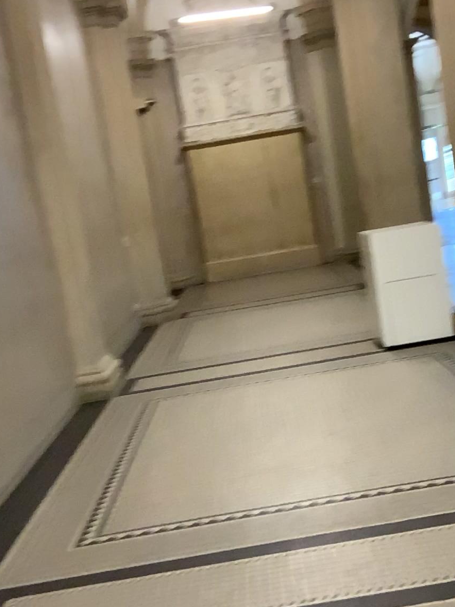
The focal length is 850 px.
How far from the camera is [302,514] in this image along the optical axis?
12.7 feet

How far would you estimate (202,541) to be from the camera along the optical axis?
12.3 feet

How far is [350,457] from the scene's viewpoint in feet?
14.9

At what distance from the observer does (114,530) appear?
4.05 metres

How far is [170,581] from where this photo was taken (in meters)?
3.39

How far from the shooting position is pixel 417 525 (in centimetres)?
351

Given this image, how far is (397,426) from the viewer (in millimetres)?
4902
